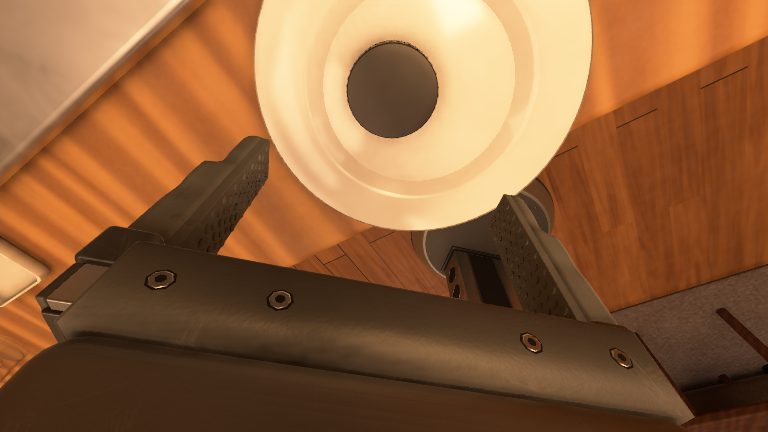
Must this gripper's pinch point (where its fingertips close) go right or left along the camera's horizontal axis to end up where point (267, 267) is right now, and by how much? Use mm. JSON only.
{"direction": "left", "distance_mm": 25}

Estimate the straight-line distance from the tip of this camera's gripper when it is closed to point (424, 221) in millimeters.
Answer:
175

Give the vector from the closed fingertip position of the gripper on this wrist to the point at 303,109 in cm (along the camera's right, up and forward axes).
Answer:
(-6.8, 7.4, 11.1)

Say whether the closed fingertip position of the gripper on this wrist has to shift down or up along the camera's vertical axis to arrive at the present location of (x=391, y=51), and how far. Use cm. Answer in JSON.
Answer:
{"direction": "up", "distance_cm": 10.6}

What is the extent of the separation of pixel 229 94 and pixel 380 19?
14.1 centimetres

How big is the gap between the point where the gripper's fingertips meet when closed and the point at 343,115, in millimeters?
148

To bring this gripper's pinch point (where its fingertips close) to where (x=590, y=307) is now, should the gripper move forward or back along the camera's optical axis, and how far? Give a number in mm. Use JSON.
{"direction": "back", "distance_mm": 55}

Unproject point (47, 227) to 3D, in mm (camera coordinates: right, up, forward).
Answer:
(-376, -13, 355)

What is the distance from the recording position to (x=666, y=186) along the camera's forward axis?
1.351 metres

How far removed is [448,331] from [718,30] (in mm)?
339

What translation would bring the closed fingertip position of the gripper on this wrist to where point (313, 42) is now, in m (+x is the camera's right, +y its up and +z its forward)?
(-0.054, 0.115, 0.085)

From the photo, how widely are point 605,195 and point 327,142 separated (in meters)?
1.494

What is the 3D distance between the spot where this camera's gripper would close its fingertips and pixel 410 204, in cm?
16.2

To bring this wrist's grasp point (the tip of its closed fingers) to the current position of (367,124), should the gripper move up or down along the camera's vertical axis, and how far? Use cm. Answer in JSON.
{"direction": "up", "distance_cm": 6.1}

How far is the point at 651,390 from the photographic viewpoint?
0.062 m

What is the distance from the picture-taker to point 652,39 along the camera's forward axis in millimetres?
243

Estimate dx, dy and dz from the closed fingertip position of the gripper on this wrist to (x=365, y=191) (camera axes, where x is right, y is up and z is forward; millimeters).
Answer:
(-19, 9, 153)

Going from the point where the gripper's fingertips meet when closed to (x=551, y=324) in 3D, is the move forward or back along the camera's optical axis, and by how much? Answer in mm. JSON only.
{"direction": "back", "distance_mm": 82}

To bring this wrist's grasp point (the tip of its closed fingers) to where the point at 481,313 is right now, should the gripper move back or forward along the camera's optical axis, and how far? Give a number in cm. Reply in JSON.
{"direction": "back", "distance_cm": 8.4}

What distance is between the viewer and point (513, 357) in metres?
0.061
